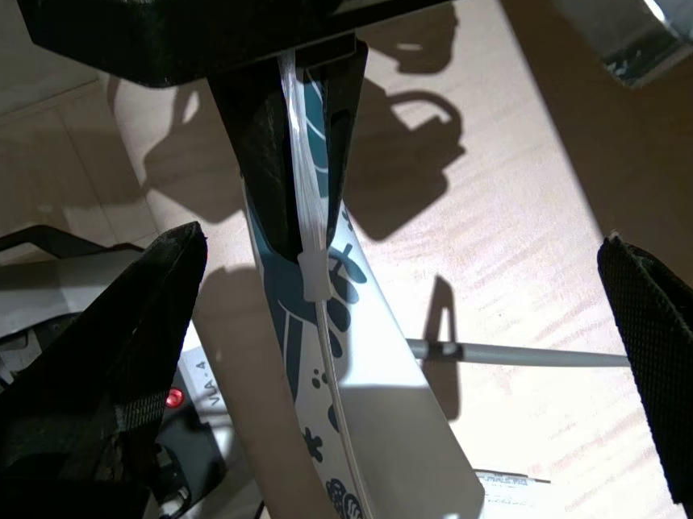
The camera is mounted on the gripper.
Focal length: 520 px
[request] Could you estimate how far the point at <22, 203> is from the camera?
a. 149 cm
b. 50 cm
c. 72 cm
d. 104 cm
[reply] d.
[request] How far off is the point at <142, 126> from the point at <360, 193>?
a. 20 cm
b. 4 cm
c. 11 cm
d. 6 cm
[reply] c.
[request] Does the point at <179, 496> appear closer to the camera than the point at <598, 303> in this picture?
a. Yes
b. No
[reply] b.
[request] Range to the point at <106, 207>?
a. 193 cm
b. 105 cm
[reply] b.
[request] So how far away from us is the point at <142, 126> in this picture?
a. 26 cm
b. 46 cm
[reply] a.
